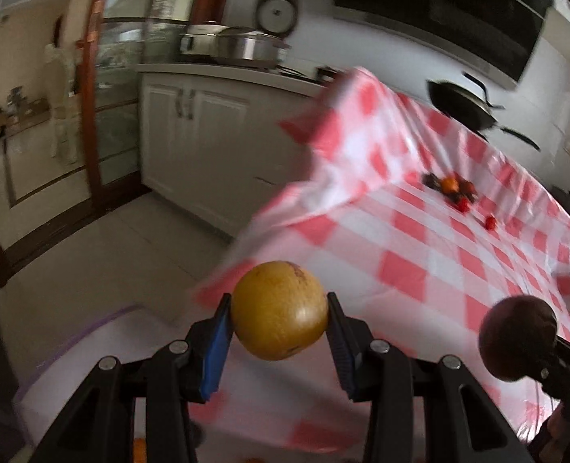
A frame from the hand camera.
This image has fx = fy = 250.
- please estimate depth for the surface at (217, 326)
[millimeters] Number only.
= 88
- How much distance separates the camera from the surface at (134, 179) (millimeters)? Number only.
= 1320
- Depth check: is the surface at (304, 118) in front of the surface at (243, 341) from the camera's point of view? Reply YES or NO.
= NO.
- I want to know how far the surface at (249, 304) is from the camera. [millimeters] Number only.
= 96
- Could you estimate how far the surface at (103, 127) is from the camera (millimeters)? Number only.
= 1008
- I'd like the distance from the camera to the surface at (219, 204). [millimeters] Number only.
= 1043
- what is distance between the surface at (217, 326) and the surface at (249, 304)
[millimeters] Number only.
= 16
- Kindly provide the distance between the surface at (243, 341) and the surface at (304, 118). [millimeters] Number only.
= 292
